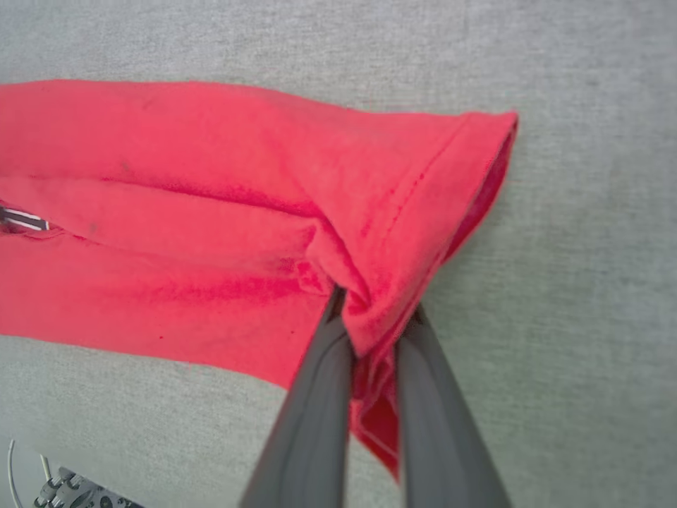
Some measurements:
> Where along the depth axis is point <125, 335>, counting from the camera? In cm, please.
18.9
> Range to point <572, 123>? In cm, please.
11.5
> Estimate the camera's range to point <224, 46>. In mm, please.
173
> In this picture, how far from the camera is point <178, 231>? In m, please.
0.162
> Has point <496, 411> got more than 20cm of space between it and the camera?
no
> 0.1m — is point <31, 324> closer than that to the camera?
no
